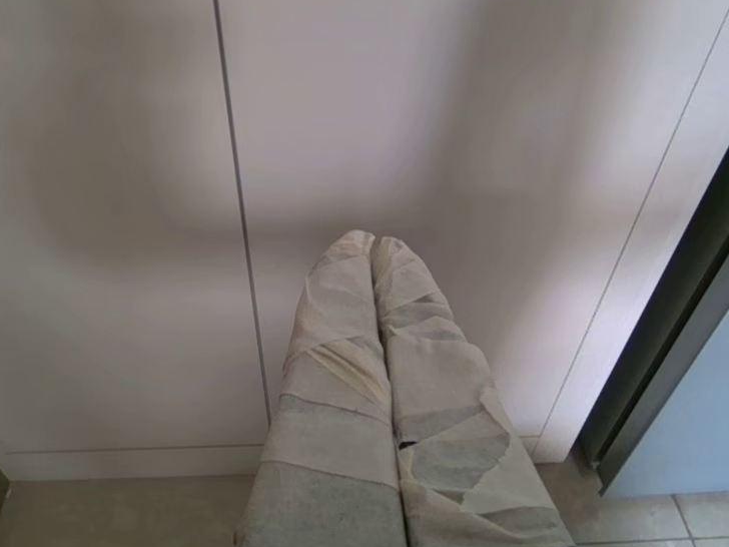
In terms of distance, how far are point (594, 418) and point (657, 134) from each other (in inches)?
23.69

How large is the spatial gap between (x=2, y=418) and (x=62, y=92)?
0.621 m

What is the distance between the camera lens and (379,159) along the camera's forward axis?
0.700 meters

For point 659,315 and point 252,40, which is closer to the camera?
point 252,40

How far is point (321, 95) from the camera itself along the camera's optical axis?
2.085 feet

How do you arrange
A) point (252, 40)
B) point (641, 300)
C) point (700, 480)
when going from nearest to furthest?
1. point (252, 40)
2. point (641, 300)
3. point (700, 480)

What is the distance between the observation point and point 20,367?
2.906ft

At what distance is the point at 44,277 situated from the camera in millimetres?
765

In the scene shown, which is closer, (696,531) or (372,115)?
(372,115)

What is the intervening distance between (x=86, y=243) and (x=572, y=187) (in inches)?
22.05

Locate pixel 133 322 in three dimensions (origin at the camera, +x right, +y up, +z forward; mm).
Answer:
(-310, -64, 846)

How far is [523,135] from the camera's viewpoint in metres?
0.697

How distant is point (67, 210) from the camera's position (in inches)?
27.52

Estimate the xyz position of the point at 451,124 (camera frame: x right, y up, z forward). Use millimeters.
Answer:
(86, 151, 676)

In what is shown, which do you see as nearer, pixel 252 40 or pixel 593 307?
pixel 252 40

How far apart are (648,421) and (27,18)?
0.947m

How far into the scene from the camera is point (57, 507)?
1.121m

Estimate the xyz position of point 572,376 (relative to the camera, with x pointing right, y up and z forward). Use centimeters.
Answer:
(31.8, -15.9, 103.2)

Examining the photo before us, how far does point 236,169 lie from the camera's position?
2.254 feet

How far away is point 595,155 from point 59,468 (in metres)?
0.998

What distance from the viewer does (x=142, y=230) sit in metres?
0.732

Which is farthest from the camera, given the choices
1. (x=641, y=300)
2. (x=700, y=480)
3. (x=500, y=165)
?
(x=700, y=480)
